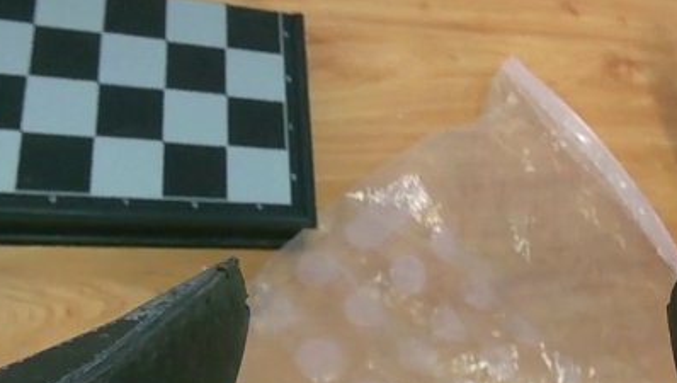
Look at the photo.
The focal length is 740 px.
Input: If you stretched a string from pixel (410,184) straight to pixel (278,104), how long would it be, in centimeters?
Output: ~10 centimeters
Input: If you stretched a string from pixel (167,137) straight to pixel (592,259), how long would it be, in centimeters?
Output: ~31 centimeters
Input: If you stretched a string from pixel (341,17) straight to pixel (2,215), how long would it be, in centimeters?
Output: ~28 centimeters
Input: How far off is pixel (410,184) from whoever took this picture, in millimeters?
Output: ~493 millimeters
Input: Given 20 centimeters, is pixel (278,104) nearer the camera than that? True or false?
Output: False
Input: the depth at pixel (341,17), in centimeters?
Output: ~57 centimeters
